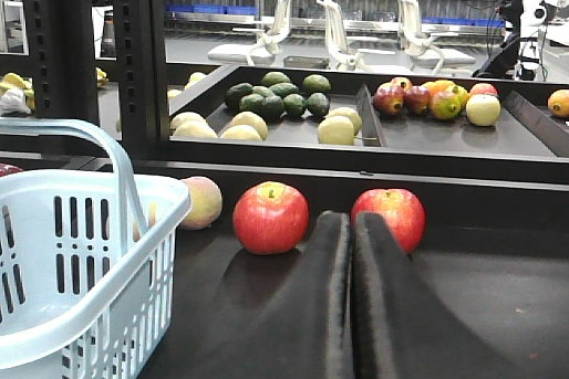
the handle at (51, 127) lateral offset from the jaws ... 21 centimeters left.
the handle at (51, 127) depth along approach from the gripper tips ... 28 centimeters.
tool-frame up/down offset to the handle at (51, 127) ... 8 centimeters down.
